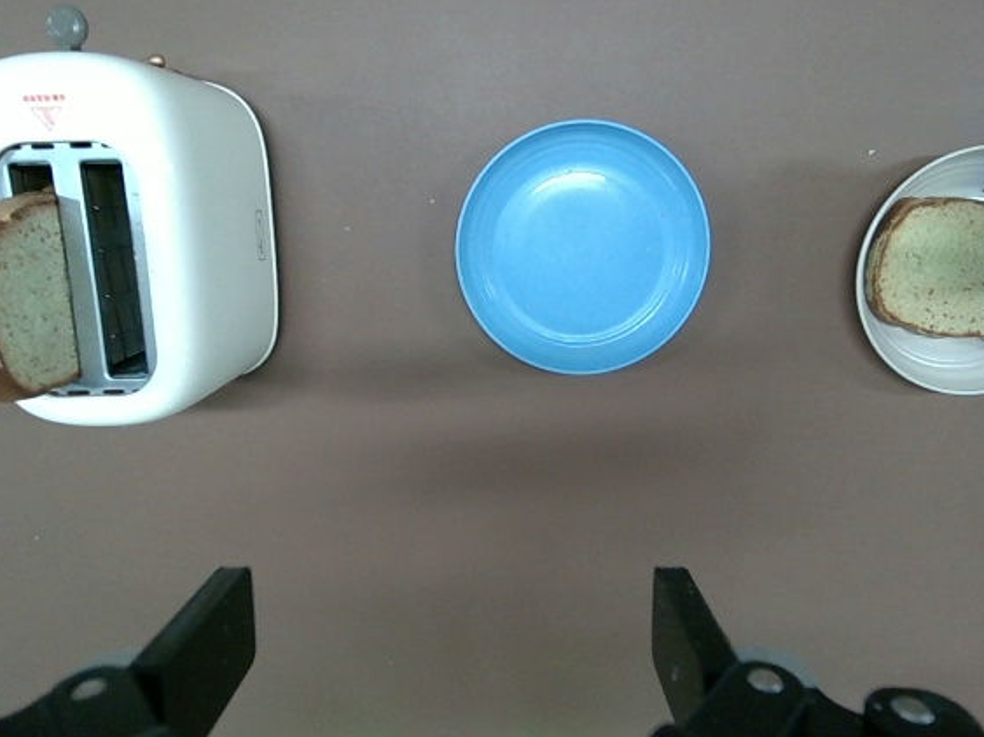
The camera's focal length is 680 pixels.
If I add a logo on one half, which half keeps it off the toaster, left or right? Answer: right
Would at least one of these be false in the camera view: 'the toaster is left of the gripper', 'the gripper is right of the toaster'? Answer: no
